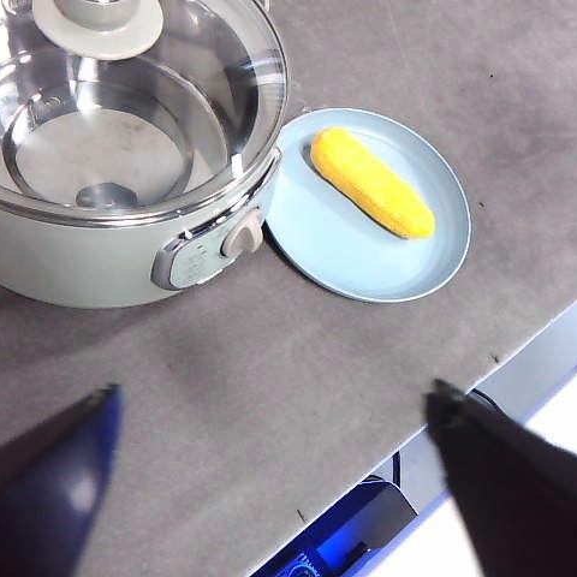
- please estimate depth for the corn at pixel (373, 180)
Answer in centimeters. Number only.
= 48.3
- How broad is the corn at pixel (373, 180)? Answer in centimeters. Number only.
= 4.6
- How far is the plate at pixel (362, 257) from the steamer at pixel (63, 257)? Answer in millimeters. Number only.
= 254
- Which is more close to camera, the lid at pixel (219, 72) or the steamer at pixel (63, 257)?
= steamer
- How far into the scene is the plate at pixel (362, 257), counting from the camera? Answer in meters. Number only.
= 0.475
